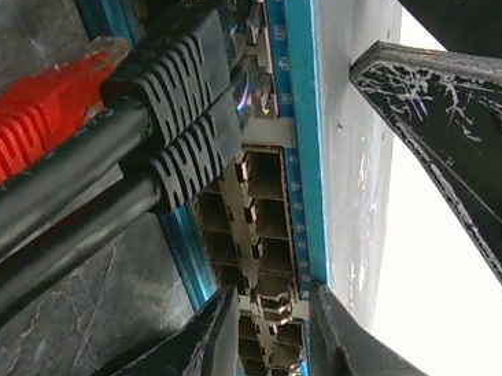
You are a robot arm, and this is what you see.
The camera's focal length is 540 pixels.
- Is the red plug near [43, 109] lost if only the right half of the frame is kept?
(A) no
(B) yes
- B
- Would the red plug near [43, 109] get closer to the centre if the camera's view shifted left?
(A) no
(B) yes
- B
